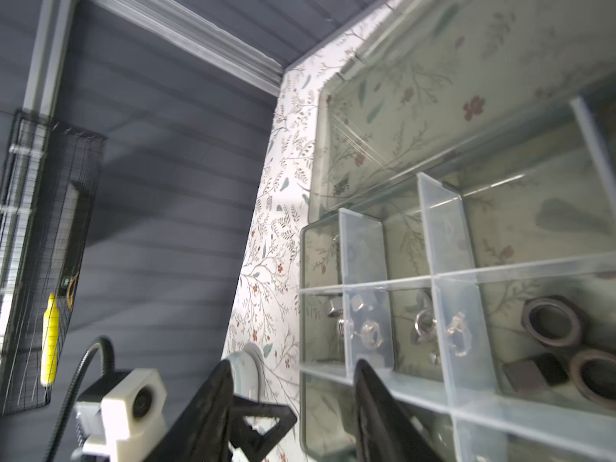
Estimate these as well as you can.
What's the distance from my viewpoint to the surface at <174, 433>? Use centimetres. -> The camera is 6.3 cm from the surface at <174, 433>.
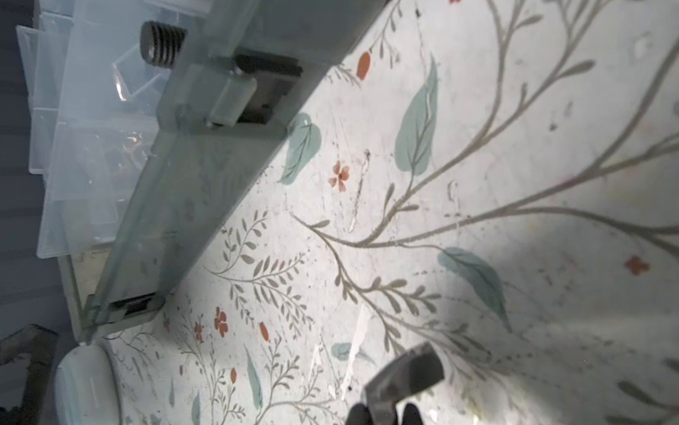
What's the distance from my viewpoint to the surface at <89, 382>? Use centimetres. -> The camera is 41.8 cm from the surface at <89, 382>.
